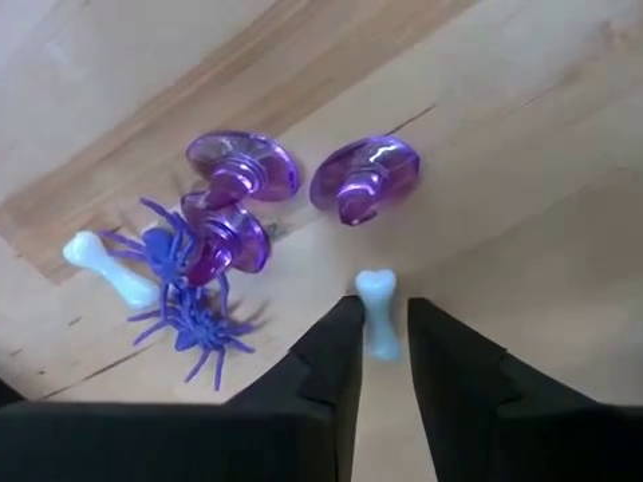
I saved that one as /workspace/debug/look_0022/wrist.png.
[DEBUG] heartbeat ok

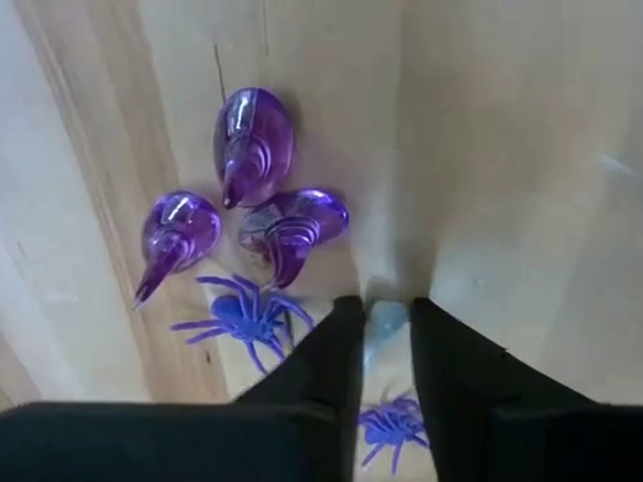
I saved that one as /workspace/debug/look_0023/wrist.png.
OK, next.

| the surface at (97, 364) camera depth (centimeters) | 11.3 |
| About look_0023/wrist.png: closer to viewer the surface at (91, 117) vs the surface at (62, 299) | surface at (91, 117) |
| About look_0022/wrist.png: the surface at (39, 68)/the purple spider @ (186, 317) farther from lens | purple spider @ (186, 317) |
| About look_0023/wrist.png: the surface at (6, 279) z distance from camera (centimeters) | 9.8 |
